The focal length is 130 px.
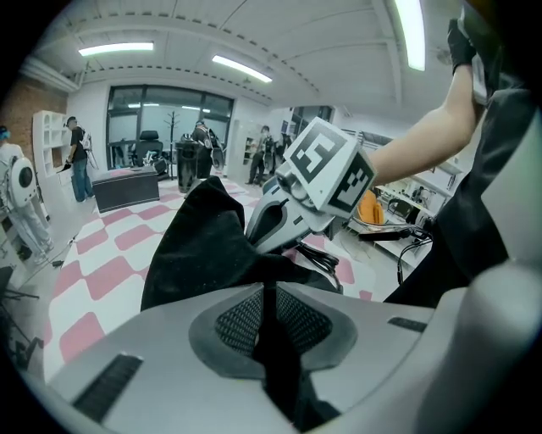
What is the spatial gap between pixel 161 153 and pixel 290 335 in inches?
112.19

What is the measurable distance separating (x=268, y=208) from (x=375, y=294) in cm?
27.3

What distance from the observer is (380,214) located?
1457 mm

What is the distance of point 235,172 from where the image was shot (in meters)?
3.698

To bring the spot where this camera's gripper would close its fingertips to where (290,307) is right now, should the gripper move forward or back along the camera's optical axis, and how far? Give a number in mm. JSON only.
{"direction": "back", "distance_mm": 24}

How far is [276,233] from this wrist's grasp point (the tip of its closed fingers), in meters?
0.064

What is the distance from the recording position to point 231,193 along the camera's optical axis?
51.1 centimetres

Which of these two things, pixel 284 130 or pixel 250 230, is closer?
pixel 250 230

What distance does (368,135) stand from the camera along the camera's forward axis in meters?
1.738

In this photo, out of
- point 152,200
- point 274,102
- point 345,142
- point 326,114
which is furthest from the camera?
point 326,114

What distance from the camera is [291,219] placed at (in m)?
0.154

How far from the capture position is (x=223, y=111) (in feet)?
9.958

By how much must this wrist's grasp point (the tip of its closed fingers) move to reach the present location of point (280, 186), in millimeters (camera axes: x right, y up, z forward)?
(7, 98, 60)

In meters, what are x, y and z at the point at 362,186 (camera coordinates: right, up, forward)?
(0.091, 0.032, 0.109)

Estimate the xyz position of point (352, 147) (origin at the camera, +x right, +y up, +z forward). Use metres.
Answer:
(0.062, 0.054, 0.079)

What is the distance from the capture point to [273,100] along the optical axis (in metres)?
3.200

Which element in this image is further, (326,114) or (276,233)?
(326,114)

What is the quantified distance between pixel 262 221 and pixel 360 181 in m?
0.137

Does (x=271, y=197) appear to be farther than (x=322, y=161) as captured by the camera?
Yes

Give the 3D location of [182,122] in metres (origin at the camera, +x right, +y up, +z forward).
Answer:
(-2.255, 2.507, 2.477)

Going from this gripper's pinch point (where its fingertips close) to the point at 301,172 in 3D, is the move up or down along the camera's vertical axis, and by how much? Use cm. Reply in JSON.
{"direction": "up", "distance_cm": 10.0}

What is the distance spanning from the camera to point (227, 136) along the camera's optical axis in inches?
135.28

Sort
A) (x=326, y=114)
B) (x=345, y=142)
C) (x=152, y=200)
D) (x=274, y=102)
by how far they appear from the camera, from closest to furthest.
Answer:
(x=345, y=142) → (x=152, y=200) → (x=274, y=102) → (x=326, y=114)

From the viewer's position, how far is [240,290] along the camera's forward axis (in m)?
0.090

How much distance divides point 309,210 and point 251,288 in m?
0.097

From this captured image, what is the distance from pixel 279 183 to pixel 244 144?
4013 mm

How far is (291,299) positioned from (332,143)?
0.426ft
